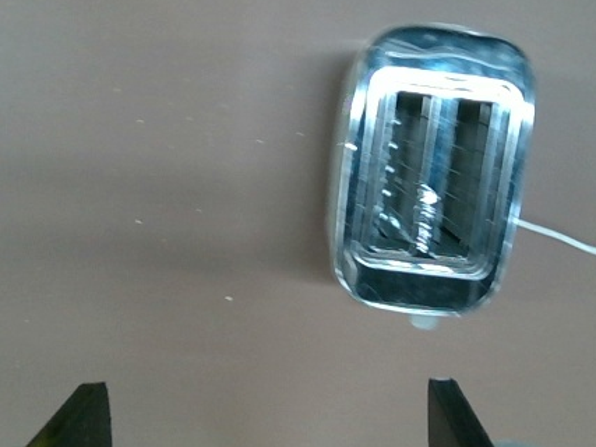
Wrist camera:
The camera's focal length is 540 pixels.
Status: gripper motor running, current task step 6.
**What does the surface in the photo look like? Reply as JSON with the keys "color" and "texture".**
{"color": "greyish brown", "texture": "smooth with a few small pale specks"}

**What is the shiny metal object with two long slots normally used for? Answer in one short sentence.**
It is normally used for toasting slices of bread.

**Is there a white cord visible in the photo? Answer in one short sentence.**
Yes, a white cord is visible on the right side.

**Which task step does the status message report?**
Step 6

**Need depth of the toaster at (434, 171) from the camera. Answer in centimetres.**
45.6 cm

